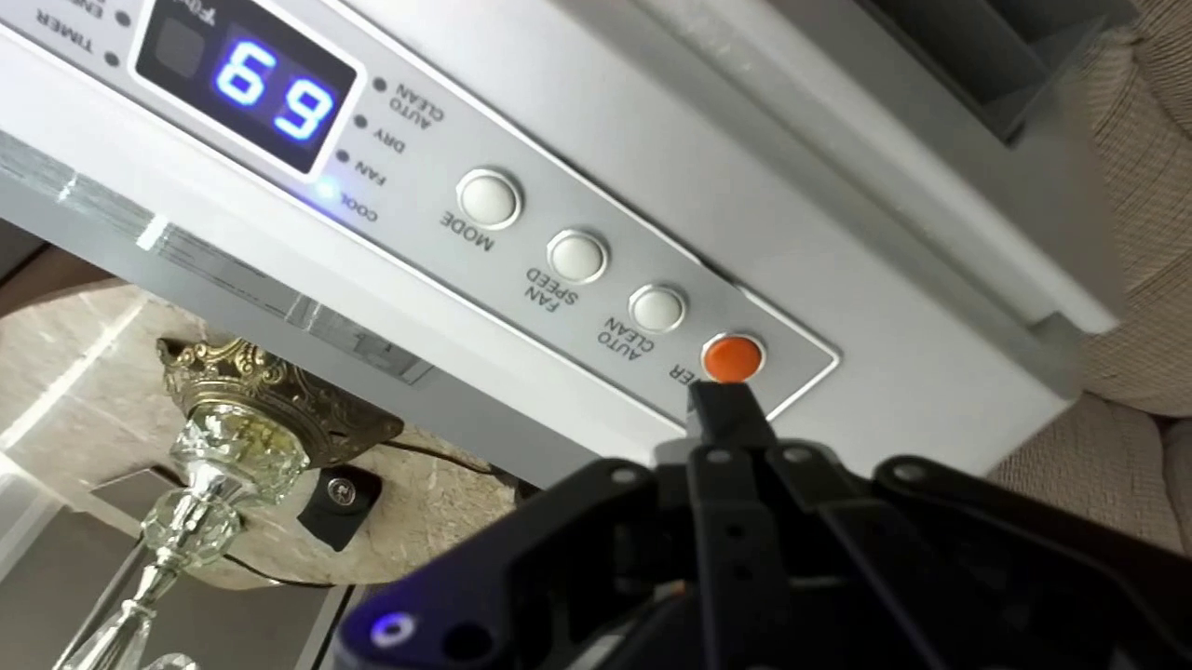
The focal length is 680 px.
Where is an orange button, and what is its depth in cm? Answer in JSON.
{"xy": [733, 358], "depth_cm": 19.1}
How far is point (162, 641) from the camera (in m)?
1.231
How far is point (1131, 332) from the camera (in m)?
0.634
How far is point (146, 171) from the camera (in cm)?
16.9
